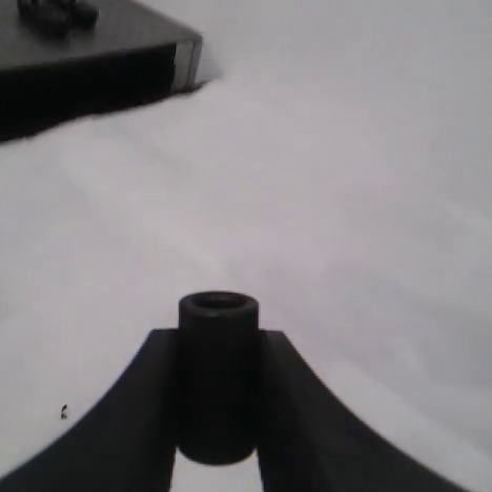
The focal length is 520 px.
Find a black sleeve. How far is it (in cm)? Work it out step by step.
Location: (218, 372)
Edge pixels: (217, 291), (217, 465)
Size in the image = 465 - 291 = 174 px
Physical size ~ 3.6 cm
Depth = focal length * physical size / size in the image = 520 * 3.6 / 174 = 10.8 cm
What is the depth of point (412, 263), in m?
0.561
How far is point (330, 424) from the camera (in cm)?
7.8
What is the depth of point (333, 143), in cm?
73.6
